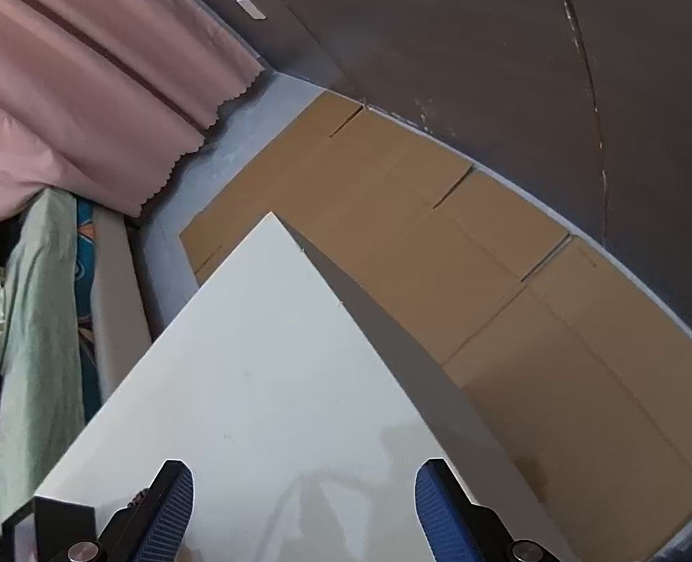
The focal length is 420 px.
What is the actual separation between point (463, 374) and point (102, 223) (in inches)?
47.92

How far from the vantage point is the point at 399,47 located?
0.667 m

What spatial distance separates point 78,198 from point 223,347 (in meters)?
1.278

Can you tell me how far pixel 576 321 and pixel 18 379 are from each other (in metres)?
0.900

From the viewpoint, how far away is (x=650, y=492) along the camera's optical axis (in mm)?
399

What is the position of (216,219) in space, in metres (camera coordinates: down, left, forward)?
(-0.195, 0.387, 1.243)

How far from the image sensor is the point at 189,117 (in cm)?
142.9

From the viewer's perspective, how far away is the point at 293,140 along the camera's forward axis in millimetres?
1221

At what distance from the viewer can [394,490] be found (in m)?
0.166

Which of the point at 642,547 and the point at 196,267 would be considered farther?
the point at 196,267

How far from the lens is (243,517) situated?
7.88 inches

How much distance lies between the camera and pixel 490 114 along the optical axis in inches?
24.65

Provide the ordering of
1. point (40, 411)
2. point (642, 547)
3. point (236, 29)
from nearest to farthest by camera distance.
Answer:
point (642, 547) → point (40, 411) → point (236, 29)

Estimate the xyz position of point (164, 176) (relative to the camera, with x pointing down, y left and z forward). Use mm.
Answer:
(-418, 665, 1470)

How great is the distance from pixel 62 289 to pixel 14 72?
84.4 cm

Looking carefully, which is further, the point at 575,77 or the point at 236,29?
the point at 236,29

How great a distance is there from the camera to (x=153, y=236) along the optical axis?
1435mm

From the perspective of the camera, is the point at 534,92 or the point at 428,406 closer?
the point at 428,406

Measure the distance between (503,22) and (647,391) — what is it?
501 millimetres

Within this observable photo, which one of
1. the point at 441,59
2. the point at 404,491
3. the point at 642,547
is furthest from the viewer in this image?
the point at 441,59

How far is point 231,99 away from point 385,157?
0.861 m

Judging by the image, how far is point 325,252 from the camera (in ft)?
3.033

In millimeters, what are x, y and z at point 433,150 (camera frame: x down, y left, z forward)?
(-291, -194, 897)
